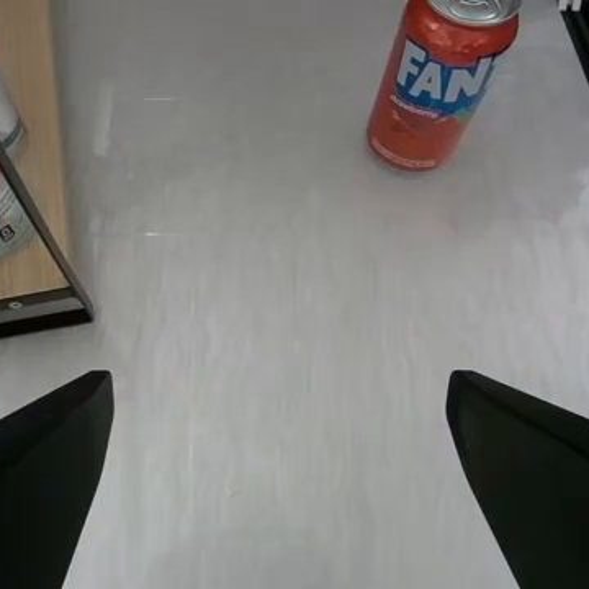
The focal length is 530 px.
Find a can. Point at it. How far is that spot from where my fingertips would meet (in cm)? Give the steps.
Where the fingertips would meet: at (275, 392), depth ≈ 11.0 cm
Can: at (457, 33), depth ≈ 28.8 cm
Forward = object depth - fingertip depth = 28.8 - 11.0 = 17.8 cm
Right of the fingertips ≈ 11.6 cm
Down from the fingertips ≈ -16.5 cm
Total distance = √(forward² + right² + down²) = √(17.8² + 11.6² + (-16.5)²) = 26.9 cm
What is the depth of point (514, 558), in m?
0.085
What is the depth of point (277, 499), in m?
0.292
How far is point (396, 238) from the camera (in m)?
0.364
